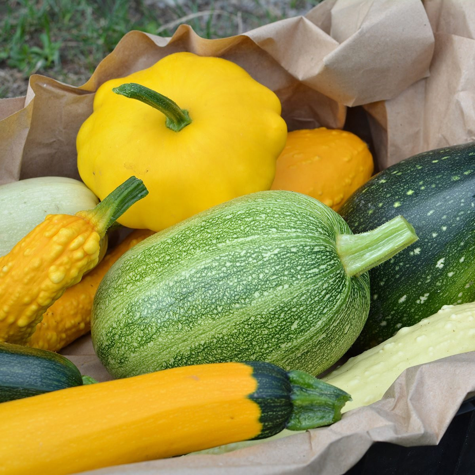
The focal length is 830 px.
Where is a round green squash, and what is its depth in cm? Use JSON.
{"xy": [240, 287], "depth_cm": 44.2}
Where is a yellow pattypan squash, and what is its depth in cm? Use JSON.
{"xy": [182, 137], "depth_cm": 51.8}
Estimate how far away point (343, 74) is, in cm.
55.7
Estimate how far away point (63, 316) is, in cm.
51.8
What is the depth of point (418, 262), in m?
0.498
